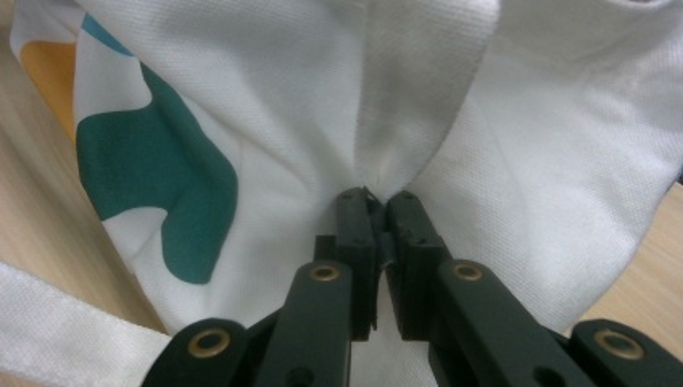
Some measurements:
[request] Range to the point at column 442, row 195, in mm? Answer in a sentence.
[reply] The z-distance from the camera to the point at column 442, row 195 is 105mm.
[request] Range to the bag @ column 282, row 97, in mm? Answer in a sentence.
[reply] The z-distance from the camera to the bag @ column 282, row 97 is 112mm.
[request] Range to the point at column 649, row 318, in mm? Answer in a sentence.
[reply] The z-distance from the camera to the point at column 649, row 318 is 220mm.
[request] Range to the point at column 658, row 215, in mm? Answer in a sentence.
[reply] The z-distance from the camera to the point at column 658, row 215 is 282mm.
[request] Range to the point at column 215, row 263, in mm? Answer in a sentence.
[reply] The z-distance from the camera to the point at column 215, row 263 is 157mm.
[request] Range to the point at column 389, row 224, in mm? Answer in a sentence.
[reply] The z-distance from the camera to the point at column 389, row 224 is 96mm.
